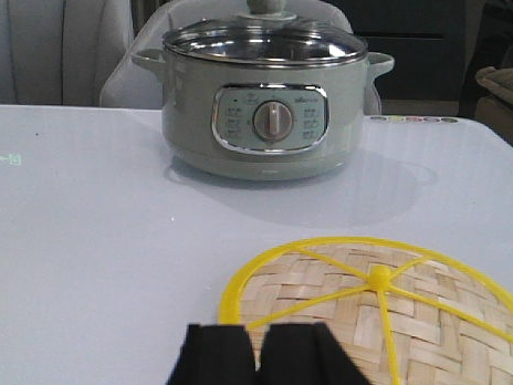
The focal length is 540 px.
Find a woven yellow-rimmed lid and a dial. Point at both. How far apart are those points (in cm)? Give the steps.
Woven yellow-rimmed lid: at (436, 334), depth ≈ 34.5 cm
Dial: at (273, 114), depth ≈ 54.8 cm
Difference in the image plane ≈ 20.1 cm
Depth difference = 54.8 − 34.5 = 20.3 cm
Straight-line distance = √(difference in the image plane² + depth difference²) = √(20.1² + 20.3²) = 28.6 cm
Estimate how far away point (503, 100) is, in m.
1.562
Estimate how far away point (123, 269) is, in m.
0.460
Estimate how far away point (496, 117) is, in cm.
159.0
